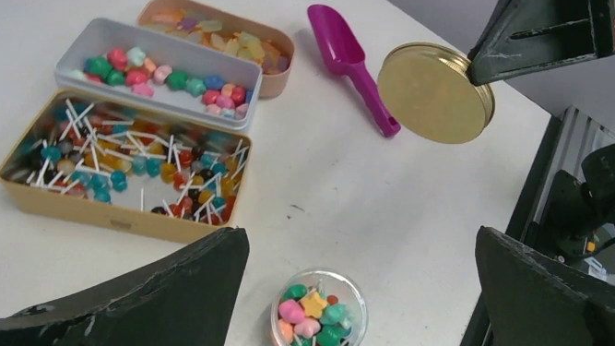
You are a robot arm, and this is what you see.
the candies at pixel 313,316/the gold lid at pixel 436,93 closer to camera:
the gold lid
